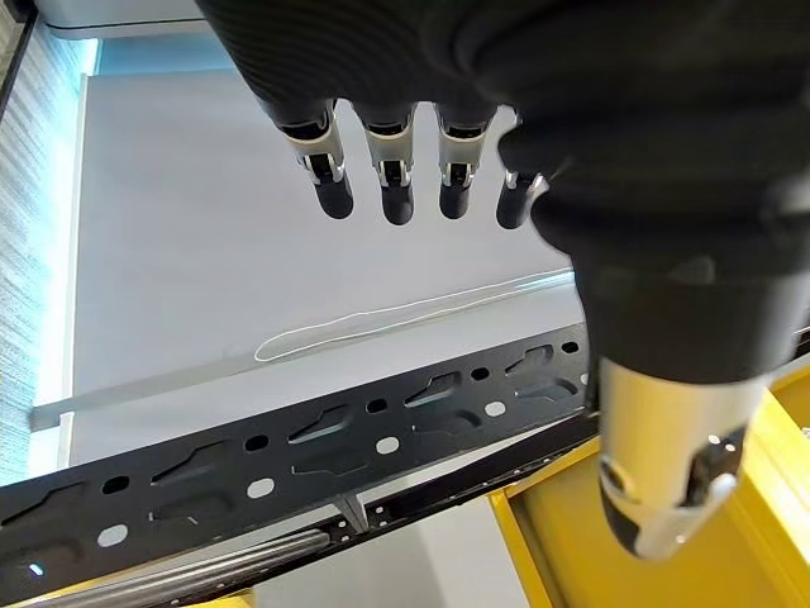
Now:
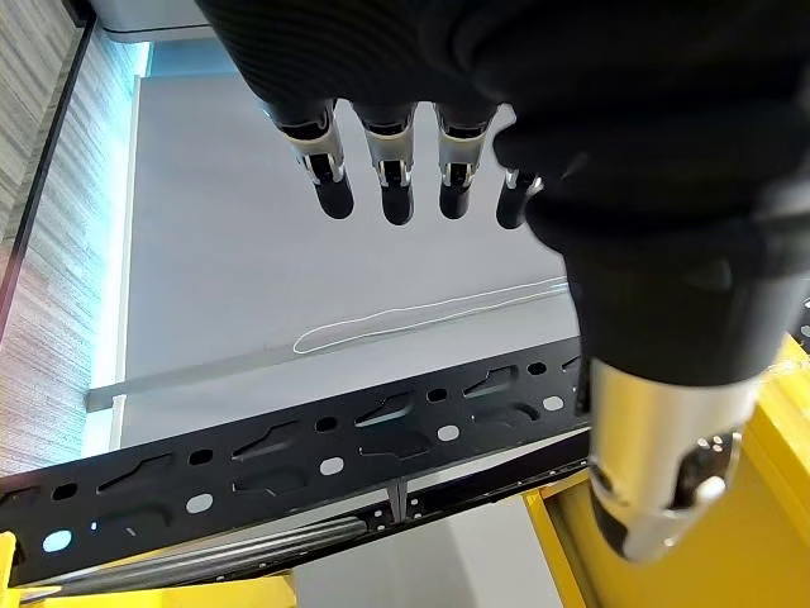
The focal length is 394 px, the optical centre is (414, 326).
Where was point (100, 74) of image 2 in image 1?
[43, 72]
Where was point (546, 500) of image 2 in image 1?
[510, 500]
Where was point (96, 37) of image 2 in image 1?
[38, 33]
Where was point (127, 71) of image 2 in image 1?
[73, 69]
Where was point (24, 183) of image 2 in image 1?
out of view
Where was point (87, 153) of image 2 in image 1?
[28, 155]
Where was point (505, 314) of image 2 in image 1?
[471, 315]
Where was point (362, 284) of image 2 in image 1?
[326, 288]
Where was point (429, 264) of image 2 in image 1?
[395, 266]
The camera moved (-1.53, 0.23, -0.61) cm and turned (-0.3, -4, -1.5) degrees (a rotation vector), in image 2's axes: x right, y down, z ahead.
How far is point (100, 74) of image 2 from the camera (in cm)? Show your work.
Same point in image 1: (43, 72)
Lens distortion: small
Corrected for the turn = (43, 72) rotated by (0.3, 4, 1.5) degrees = (97, 75)
Shift in x = 97 - 100 = -3 px, too small to triangulate
Estimated depth ≈ 107.7 cm
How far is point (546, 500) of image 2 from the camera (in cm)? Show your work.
Same point in image 1: (510, 500)
Lens distortion: small
Corrected for the turn = (510, 500) rotated by (0.3, 4, 1.5) degrees = (535, 504)
Shift in x = 535 - 546 = -11 px
Pixels from centre = 535 - 414 = 121 px
Depth = (focal length · move right - pixels from centre · move ahead) / shift = (394 · (-1.53) - 121 · (-0.61)) / (-11) = (-602.82 - (-73.81)) / (-11) = -529.01 / (-11) = 48.1 cm
